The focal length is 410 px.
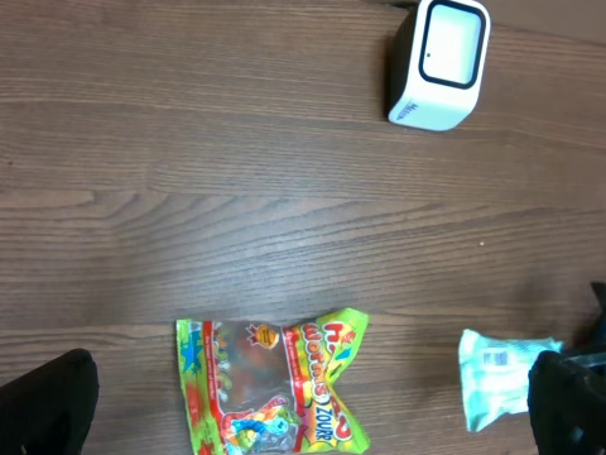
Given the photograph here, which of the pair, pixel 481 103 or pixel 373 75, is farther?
pixel 481 103

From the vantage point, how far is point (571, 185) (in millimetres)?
548

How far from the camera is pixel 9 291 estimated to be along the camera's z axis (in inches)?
13.88

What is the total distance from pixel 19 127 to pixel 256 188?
8.87 inches

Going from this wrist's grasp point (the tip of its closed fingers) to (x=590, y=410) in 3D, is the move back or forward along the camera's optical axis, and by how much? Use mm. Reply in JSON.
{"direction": "back", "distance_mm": 24}

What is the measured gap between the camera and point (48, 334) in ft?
1.163

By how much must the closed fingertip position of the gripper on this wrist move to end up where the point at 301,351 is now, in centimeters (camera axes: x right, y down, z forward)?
(-0.2, 7.8, 27.5)

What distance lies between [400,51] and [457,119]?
0.101 m

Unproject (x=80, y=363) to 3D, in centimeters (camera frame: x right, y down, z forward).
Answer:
(-4.8, 2.9, 8.8)

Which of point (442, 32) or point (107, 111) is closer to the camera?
point (107, 111)

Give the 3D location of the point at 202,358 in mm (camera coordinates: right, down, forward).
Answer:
(-88, 115, 360)

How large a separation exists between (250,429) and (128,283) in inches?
6.70

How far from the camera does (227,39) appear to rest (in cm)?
44.8

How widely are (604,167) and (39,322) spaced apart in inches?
27.97

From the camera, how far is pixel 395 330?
1.446 ft

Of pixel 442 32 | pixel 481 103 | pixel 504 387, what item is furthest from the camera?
pixel 481 103

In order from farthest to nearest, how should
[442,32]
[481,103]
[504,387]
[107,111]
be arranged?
[481,103] > [442,32] > [107,111] > [504,387]

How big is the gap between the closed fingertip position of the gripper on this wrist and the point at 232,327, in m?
0.301

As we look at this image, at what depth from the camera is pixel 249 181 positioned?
16.78 inches

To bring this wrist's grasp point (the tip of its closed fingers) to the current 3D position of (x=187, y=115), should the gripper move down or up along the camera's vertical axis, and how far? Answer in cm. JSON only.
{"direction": "up", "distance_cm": 14.9}

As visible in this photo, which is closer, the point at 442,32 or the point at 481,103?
the point at 442,32

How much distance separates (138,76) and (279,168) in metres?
0.170

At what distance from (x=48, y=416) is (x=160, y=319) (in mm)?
319

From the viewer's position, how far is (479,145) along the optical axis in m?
0.515

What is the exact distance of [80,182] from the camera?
0.383 metres

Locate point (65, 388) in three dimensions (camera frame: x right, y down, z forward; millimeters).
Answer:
(-48, 32, 82)

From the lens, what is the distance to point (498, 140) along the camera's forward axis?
1.723 ft
